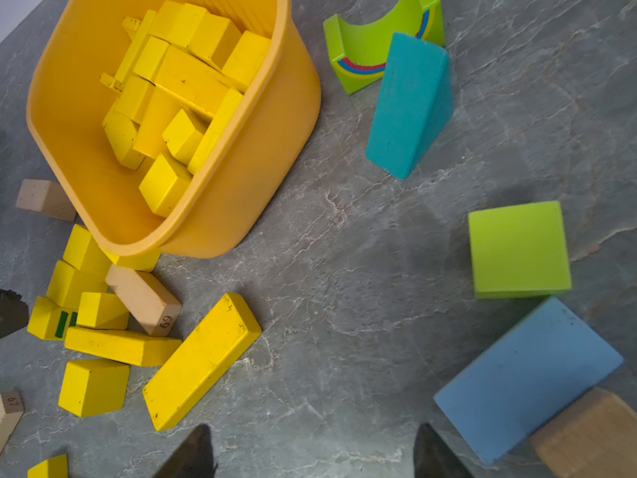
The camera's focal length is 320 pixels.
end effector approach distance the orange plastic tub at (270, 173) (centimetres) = 13
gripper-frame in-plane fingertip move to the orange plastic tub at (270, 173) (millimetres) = left by 24, up by 48
